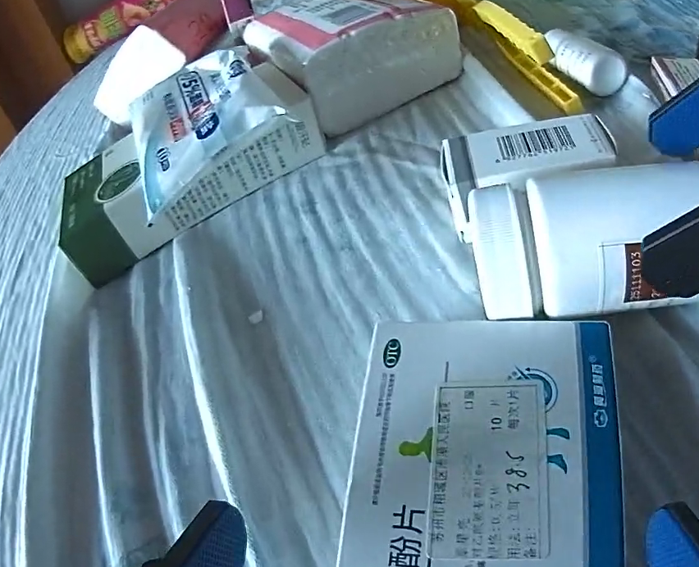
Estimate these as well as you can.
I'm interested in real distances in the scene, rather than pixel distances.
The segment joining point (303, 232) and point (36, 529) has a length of seven inches.
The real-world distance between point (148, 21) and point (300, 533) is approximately thirteen inches.
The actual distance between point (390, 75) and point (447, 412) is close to seven inches.
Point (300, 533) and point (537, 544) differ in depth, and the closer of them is point (537, 544).
